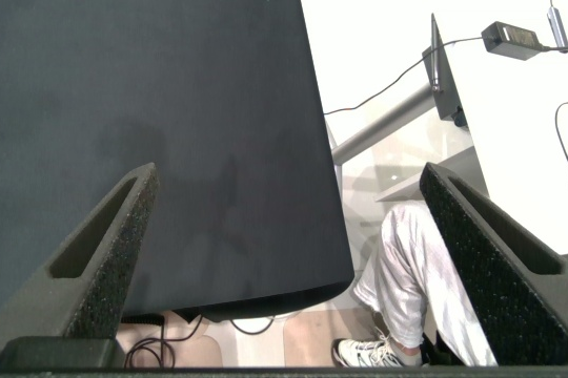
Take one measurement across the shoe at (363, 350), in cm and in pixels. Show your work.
Real span: about 18.2 cm
Edge pixels: (332, 350), (392, 350)
Span in pixels = 392 - 332 = 60 px
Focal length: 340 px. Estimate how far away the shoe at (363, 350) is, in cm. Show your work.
Distance from the camera = focal length * real span / span in pixels = 340 * 18.2 / 60 = 103.1 cm
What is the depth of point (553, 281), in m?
0.074
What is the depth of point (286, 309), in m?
0.436
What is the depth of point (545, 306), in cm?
6.9
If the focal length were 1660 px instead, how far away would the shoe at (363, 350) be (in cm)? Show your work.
Distance from the camera = focal length * real span / span in pixels = 1660 * 18.2 / 60 = 503.5 cm
